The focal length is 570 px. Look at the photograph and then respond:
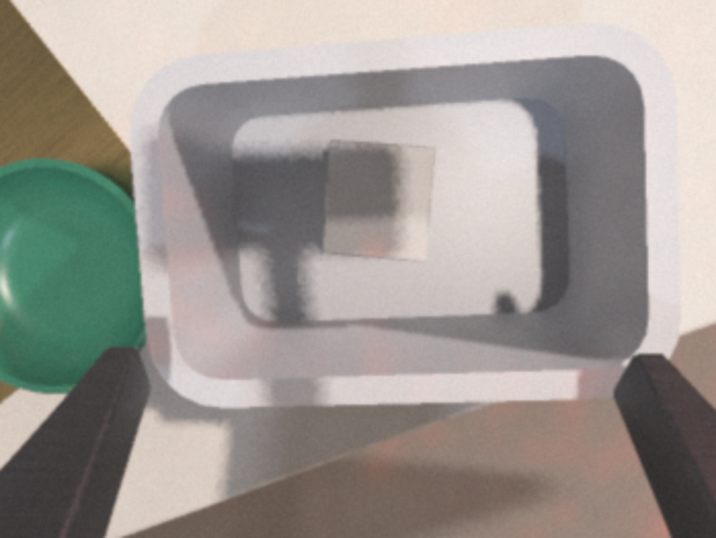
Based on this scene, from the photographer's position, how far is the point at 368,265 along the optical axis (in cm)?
20.5

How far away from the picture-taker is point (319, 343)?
0.177 m

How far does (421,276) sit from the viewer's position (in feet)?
0.670

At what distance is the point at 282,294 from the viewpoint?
0.209m

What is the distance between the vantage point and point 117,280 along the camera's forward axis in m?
0.211

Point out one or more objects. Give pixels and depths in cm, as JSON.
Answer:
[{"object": "bowl", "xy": [42, 274], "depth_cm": 21.2}, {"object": "bin", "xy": [505, 222], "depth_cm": 19.9}, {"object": "block", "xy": [378, 200], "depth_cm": 16.9}]

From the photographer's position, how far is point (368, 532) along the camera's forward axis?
0.562 m

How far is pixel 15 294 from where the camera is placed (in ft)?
0.701

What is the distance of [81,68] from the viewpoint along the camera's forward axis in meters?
0.205
